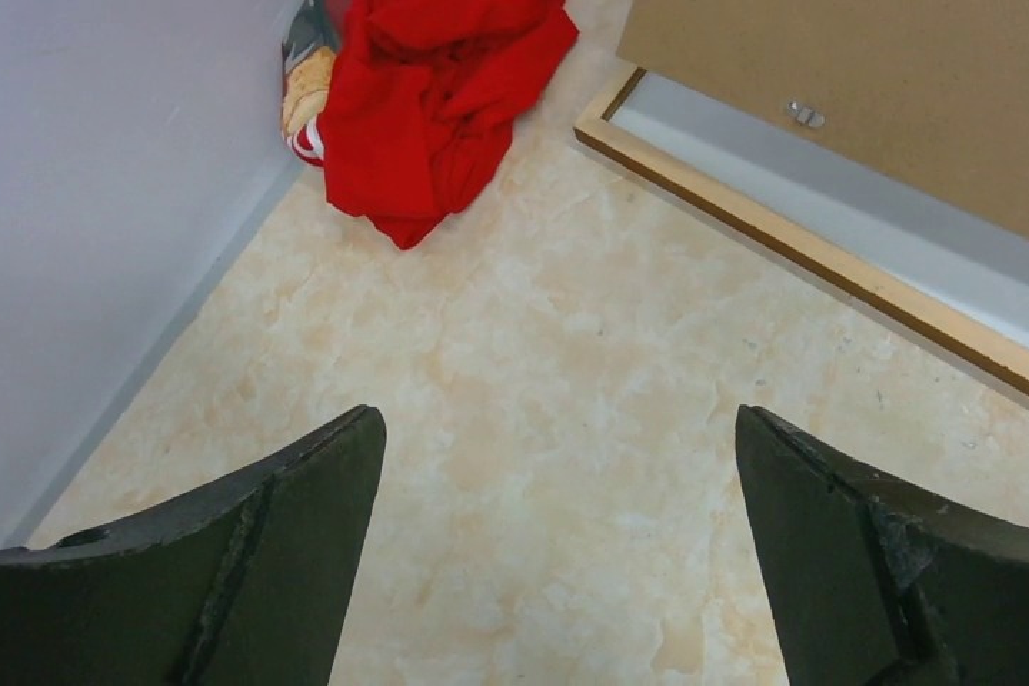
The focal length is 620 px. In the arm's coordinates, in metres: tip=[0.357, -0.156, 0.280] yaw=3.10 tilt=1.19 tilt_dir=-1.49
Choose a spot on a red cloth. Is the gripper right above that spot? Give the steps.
Red cloth: at (443, 67)
Going straight down, the gripper lands at: (682, 491)
Offset right in the picture ≈ -0.153 m
Offset up in the picture ≈ 0.311 m
Picture right, in the arm's axes = (cos(yaw), sin(yaw)) = (cos(3.10), sin(3.10)) = (-0.999, 0.042)
Picture up, in the arm's axes = (-sin(yaw), cos(yaw)) = (-0.042, -0.999)
Move = offset right * picture right + offset up * picture up = -0.153 * (-0.999, 0.042) + 0.311 * (-0.042, -0.999) = (0.140, -0.317) m
Target = tip + move = (0.357, -0.156) + (0.140, -0.317) = (0.497, -0.473) m
Distance to move = sqrt(0.140^2 + (-0.317)^2) = 0.347 m
Lined up (within 0.02 m)? 0.347 >= 0.02, so no
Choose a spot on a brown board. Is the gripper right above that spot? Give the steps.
Brown board: at (982, 96)
Going straight down, the gripper lands at: (682, 491)
Offset right in the picture ≈ 0.163 m
Offset up in the picture ≈ 0.172 m
Picture right, in the arm's axes = (cos(yaw), sin(yaw)) = (cos(3.10), sin(3.10)) = (-0.999, 0.042)
Picture up, in the arm's axes = (-sin(yaw), cos(yaw)) = (-0.042, -0.999)
Move = offset right * picture right + offset up * picture up = 0.163 * (-0.999, 0.042) + 0.172 * (-0.042, -0.999) = (-0.170, -0.165) m
Target = tip + move = (0.357, -0.156) + (-0.170, -0.165) = (0.187, -0.321) m
Distance to move = sqrt((-0.170)^2 + (-0.165)^2) = 0.237 m
Lined up (within 0.02 m)? 0.237 >= 0.02, so no
